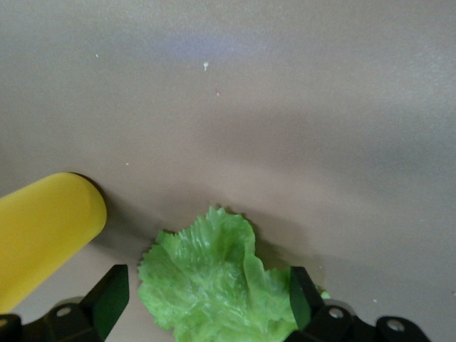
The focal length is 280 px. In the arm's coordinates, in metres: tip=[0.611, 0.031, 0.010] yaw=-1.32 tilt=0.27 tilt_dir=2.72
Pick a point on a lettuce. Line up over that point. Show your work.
Lettuce: pixel (214, 285)
Going straight down, the gripper lands at: (211, 272)
Error right in the picture ~ 0.002 m
Error up in the picture ~ -0.003 m
Picture right, in the arm's axes = (cos(yaw), sin(yaw)) = (cos(-1.32), sin(-1.32)) = (0.248, -0.969)
Picture up, in the arm's axes = (-sin(yaw), cos(yaw)) = (0.969, 0.248)
Move = error right * picture right + error up * picture up = 0.002 * (0.248, -0.969) + (-0.003) * (0.969, 0.248) = (-0.002, -0.003) m
Goal = tip + move = (0.611, 0.031) + (-0.002, -0.003) = (0.609, 0.028) m
Length of the move = sqrt((-0.002)**2 + (-0.003)**2) = 0.004 m
Lined up before the move (within 0.02 m)? 0.004 < 0.02, so yes
